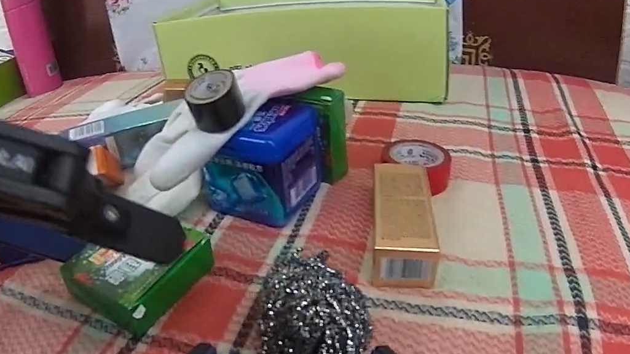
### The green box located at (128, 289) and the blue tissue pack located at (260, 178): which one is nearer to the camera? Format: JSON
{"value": "green box"}

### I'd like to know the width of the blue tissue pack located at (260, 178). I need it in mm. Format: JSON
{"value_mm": 78}

